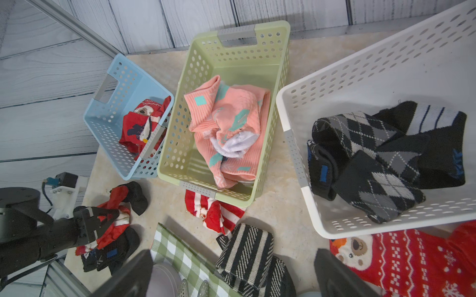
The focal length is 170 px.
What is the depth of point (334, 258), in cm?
8.3
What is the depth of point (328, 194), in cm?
22.4
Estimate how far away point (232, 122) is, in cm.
27.9
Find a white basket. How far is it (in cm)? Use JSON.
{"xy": [419, 66], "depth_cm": 25.9}
